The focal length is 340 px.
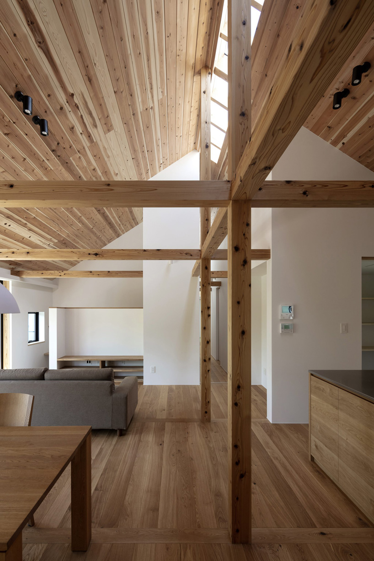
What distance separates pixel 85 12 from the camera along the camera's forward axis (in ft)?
8.74

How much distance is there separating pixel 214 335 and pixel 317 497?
23.9 feet

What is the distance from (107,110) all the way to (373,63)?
8.71 feet

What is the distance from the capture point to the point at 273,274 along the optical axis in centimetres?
420

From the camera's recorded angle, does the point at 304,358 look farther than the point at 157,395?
No

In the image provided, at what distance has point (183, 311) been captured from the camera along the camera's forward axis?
258 inches

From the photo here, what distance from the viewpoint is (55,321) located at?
7.71m

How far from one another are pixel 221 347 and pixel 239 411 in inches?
261

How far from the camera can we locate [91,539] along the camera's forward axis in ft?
7.03

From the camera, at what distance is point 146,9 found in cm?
295

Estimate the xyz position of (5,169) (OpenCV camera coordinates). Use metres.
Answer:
(-1.99, -1.21, 3.71)

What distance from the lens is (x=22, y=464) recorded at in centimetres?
166

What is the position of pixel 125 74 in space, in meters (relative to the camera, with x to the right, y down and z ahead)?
(-0.64, -2.12, 3.47)

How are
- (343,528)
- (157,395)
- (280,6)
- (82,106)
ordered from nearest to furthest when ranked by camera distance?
(343,528) < (280,6) < (82,106) < (157,395)

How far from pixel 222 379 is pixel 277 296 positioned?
3.31 metres

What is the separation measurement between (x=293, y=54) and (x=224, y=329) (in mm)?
7742

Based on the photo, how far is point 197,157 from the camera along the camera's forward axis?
6891mm

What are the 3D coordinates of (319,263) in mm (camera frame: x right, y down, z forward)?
(1662, -212, 4227)

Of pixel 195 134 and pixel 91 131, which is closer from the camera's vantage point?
pixel 91 131

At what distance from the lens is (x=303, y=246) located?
424 cm

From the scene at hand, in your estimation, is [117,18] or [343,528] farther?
[117,18]

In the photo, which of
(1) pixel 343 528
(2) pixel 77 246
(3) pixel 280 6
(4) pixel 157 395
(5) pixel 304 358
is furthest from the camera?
(2) pixel 77 246

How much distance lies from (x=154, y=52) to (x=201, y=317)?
309 cm
